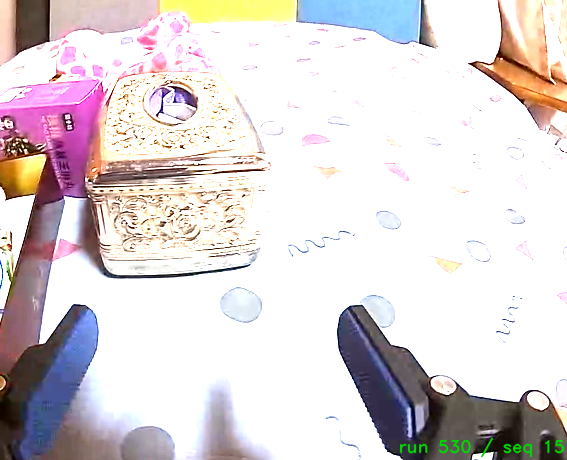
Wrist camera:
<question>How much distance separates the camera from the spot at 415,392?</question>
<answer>The spot at 415,392 appears at a camera distance of 7.6 centimeters.</answer>
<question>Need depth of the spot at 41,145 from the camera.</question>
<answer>From the look of it, the spot at 41,145 is 27.8 centimeters from the camera.</answer>
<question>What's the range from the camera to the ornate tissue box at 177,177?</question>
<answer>Relative to the camera, the ornate tissue box at 177,177 sits at a depth of 21.2 centimeters.</answer>
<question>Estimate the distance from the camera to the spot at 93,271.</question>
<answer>Along the camera's viewing axis, the spot at 93,271 is 25.9 centimeters out.</answer>
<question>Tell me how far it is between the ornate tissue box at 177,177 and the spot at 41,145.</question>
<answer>The estimated distance from the spot at 41,145 to the ornate tissue box at 177,177 is 17.5 centimeters.</answer>
